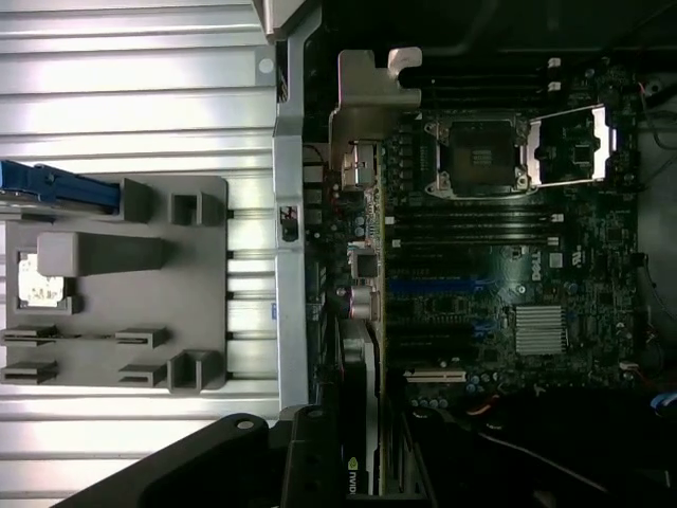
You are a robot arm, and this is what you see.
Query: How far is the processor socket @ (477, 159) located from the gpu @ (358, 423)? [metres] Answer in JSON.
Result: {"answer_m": 0.306}
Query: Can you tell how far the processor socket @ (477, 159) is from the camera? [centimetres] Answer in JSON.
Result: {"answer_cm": 37.8}
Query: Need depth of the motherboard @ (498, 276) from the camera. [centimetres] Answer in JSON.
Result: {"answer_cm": 38.2}
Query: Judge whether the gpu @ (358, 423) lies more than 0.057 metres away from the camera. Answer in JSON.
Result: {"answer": true}
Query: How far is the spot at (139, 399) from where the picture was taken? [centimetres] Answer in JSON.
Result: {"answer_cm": 41.6}
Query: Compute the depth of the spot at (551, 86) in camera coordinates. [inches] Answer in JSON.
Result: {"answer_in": 14.2}
